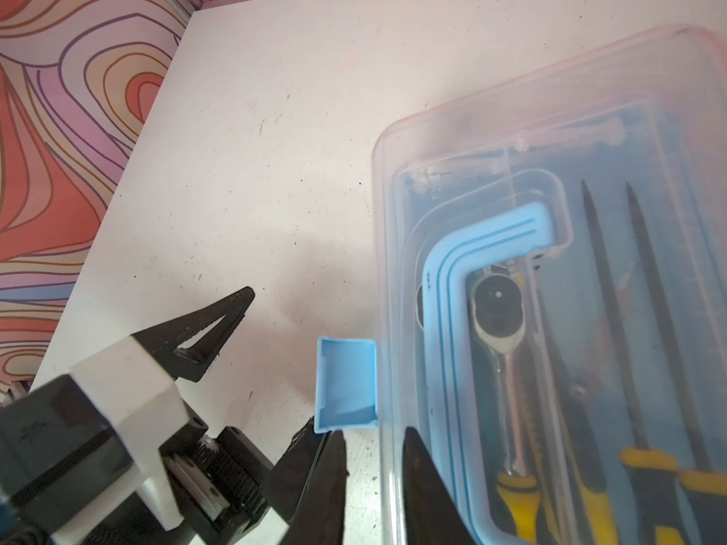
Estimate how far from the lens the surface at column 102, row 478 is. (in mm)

101 millimeters

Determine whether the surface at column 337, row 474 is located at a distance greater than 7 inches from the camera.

no

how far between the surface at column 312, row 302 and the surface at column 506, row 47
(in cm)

29 centimeters

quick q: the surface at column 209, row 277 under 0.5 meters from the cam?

yes

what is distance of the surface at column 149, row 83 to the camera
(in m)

0.60 meters

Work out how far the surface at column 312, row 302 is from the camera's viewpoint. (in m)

0.31 meters

